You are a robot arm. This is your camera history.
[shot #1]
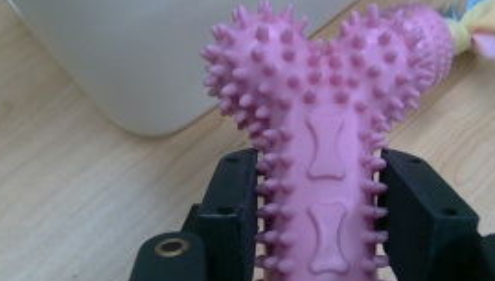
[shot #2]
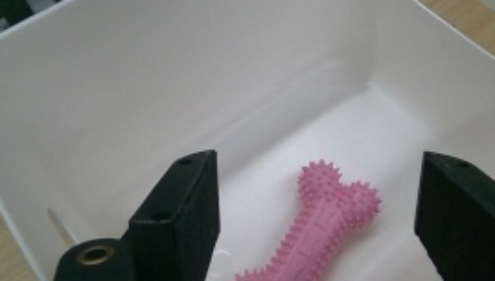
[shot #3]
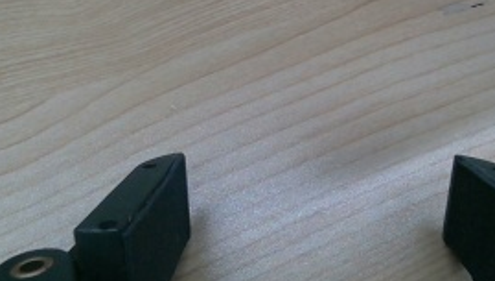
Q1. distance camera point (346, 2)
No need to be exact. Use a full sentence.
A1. Seen from the camera, point (346, 2) lies at a depth of 15 cm.

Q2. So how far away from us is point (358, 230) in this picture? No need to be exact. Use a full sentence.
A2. The distance from the camera to point (358, 230) is 10 cm.

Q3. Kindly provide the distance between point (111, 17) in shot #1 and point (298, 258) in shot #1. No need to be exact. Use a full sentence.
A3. Taking depth into account, point (111, 17) in shot #1 and point (298, 258) in shot #1 are 11 cm apart.

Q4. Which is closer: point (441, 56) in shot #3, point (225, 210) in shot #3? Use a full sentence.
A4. Point (441, 56) in shot #3 and point (225, 210) in shot #3 differ in depth, and the closer of them is point (225, 210) in shot #3.

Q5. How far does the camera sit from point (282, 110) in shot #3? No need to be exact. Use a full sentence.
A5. Relative to the camera, point (282, 110) in shot #3 sits at a depth of 13 cm.

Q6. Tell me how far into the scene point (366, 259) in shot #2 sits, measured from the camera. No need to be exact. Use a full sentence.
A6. The picture puts point (366, 259) in shot #2 at a depth of 26 cm.

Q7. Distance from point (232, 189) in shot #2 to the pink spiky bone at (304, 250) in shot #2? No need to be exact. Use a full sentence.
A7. The distance separating the pink spiky bone at (304, 250) in shot #2 and point (232, 189) in shot #2 is roughly 7 cm.

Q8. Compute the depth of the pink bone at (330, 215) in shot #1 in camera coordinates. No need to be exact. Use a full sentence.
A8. The pink bone at (330, 215) in shot #1 sits 8 cm from the camera.

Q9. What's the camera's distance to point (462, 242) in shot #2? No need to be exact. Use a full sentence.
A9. The range from the camera to point (462, 242) in shot #2 is 8 cm.

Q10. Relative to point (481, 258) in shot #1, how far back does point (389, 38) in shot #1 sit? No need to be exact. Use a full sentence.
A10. The range offset of point (389, 38) in shot #1 beyond point (481, 258) in shot #1 is 3 cm.

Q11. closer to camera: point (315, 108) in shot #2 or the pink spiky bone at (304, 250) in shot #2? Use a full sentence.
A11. The nearer to the camera, of point (315, 108) in shot #2 and the pink spiky bone at (304, 250) in shot #2, is the pink spiky bone at (304, 250) in shot #2.

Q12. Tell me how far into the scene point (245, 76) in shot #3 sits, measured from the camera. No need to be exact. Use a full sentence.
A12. The scene depth at point (245, 76) in shot #3 is 13 cm.

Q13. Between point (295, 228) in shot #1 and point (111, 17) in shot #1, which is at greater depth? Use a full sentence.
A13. Seen from the camera, of point (295, 228) in shot #1 and point (111, 17) in shot #1 the further one is point (111, 17) in shot #1.

